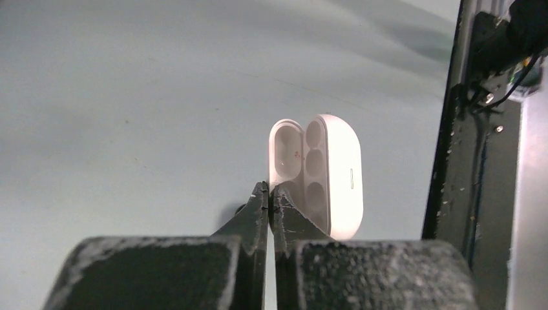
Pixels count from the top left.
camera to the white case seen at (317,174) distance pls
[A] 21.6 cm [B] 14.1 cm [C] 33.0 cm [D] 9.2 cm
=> [B]
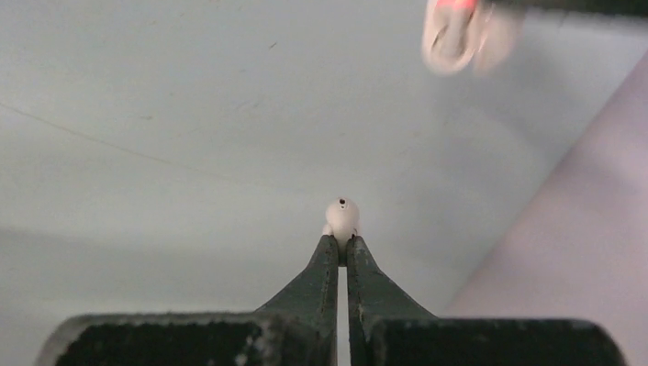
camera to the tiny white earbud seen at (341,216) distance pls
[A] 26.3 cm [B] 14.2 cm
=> [B]
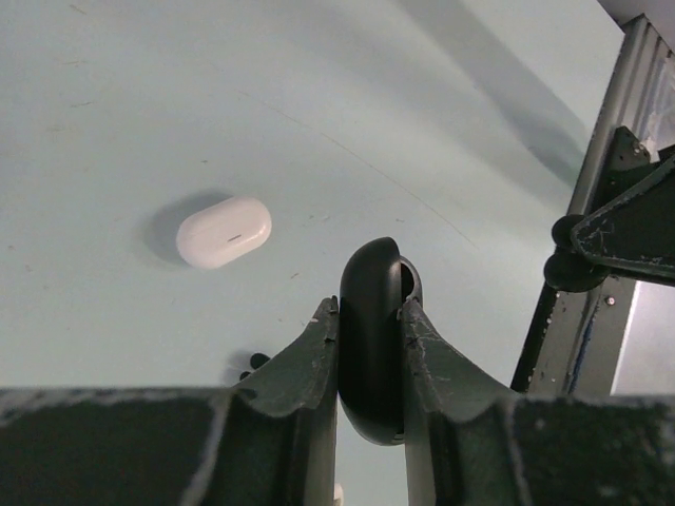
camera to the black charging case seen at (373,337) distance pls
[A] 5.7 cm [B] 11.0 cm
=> [B]
